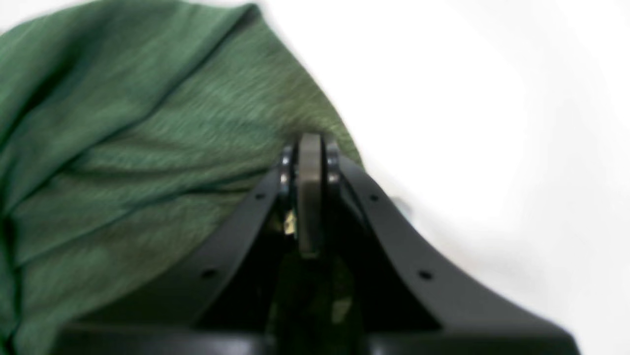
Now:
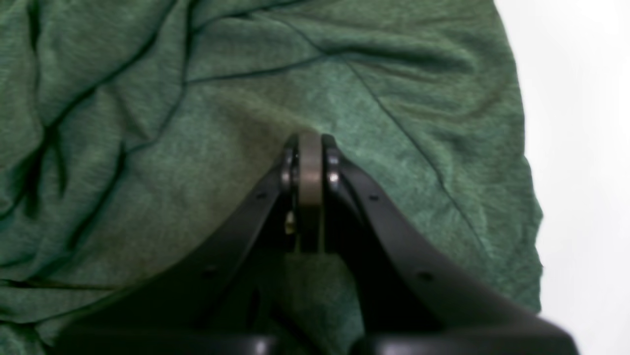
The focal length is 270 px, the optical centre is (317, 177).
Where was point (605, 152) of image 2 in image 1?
[551, 212]
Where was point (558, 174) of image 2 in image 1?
[490, 256]
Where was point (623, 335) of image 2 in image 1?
out of view
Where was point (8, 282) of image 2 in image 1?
out of view
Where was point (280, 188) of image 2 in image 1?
on the gripper
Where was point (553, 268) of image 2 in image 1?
out of view
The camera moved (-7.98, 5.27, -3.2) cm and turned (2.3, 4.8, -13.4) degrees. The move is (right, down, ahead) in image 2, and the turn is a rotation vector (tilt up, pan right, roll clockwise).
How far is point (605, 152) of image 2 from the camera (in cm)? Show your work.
Same point in image 1: (551, 212)
Lens distortion: small
Corrected for the turn = (551, 212) rotated by (-2.3, -4.8, 13.4) degrees = (502, 268)
Shift in y = 268 - 152 = 116 px
Pixels from centre = 268 - 177 = 91 px
Depth = (focal length * move down - pixels from centre * move ahead) / shift = (270 * 5.27 - 91 * (-3.2)) / 116 = (1422.9 - (-291.2)) / 116 = 1714.1 / 116 = 14.8 cm
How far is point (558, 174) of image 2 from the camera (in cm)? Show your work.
Same point in image 1: (490, 256)
Lens distortion: small
Corrected for the turn = (490, 256) rotated by (-2.3, -4.8, 13.4) degrees = (439, 298)
Shift in y = 298 - 174 = 124 px
Pixels from centre = 298 - 177 = 121 px
Depth = (focal length * move down - pixels from centre * move ahead) / shift = (270 * 5.27 - 121 * (-3.2)) / 124 = (1422.9 - (-387.2)) / 124 = 1810.1 / 124 = 14.6 cm
